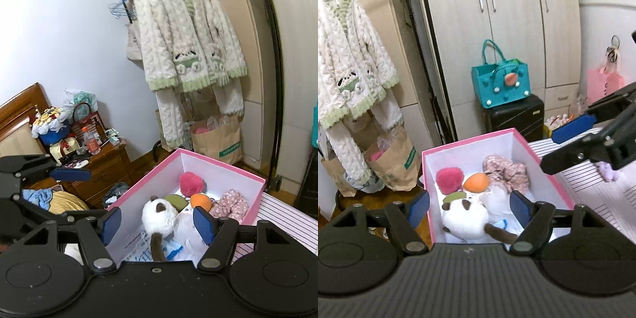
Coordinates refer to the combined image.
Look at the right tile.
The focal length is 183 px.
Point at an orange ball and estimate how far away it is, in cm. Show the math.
Pixel: (477, 183)
Edge pixels: (472, 192), (480, 172)
Size in pixels = sqrt((480 - 472)^2 + (192 - 172)^2) = 22 px
Actual size ≈ 4.1 cm
Distance = focal length * actual size / size in pixels = 183 * 4.1 / 22 = 34.1 cm
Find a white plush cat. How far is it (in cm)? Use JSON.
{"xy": [466, 218], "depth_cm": 26.9}
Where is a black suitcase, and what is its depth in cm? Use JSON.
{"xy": [515, 117], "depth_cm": 93.7}
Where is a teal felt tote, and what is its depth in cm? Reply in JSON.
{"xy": [500, 83], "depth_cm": 85.6}
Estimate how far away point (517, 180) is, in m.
0.351
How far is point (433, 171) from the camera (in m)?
0.390
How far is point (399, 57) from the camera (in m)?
0.910
